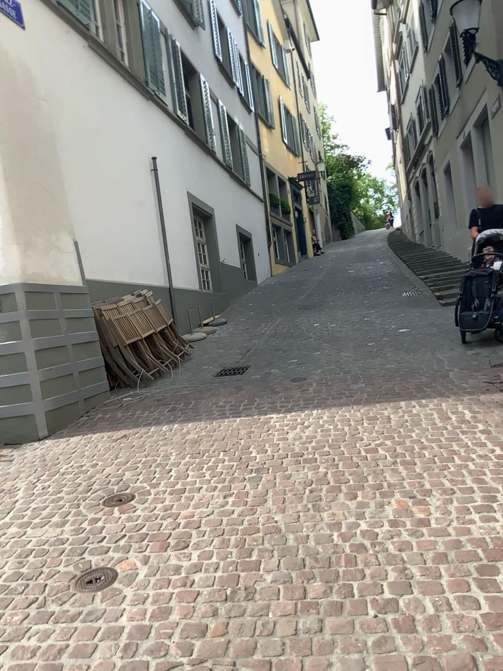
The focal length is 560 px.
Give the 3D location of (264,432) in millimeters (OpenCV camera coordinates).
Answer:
(106, 774, 4145)

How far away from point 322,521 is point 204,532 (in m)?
0.59

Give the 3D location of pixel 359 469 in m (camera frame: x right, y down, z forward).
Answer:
(0.65, 0.84, 3.34)

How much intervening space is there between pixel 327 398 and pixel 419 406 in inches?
32.4

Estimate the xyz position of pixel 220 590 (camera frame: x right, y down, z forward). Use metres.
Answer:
(-0.13, 1.08, 2.32)

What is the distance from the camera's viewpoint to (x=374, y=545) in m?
2.52

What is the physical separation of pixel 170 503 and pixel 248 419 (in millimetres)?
1425

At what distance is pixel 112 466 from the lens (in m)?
3.79

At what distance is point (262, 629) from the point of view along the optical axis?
6.76 feet

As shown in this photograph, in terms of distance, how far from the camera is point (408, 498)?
2912 millimetres

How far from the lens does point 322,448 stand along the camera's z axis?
3.73 metres

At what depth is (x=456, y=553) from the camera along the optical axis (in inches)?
94.3

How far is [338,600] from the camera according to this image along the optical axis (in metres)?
2.17

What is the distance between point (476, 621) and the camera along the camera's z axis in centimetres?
199

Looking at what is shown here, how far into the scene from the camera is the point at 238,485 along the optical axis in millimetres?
3297

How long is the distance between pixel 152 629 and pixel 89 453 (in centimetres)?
215
